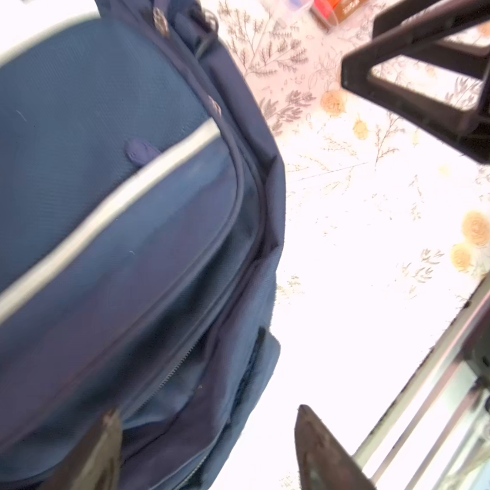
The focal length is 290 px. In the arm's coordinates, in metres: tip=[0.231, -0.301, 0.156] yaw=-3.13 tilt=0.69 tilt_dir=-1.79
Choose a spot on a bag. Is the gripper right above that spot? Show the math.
Bag: pixel (45, 177)
Where the gripper would land: (183, 376)
Offset right in the picture ~ -0.080 m
Offset up in the picture ~ 0.105 m
Picture right, in the arm's axes = (cos(yaw), sin(yaw)) = (cos(-3.13), sin(-3.13)) = (-1.000, -0.012)
Picture up, in the arm's axes = (-sin(yaw), cos(yaw)) = (0.012, -1.000)
Move = offset right * picture right + offset up * picture up = -0.080 * (-1.000, -0.012) + 0.105 * (0.012, -1.000) = (0.081, -0.104) m
Target = tip + move = (0.231, -0.301) + (0.081, -0.104) = (0.312, -0.405) m
Distance to move = sqrt(0.081**2 + (-0.104)**2) = 0.132 m
Lined up (within 0.02 m)? 0.132 >= 0.02, so no
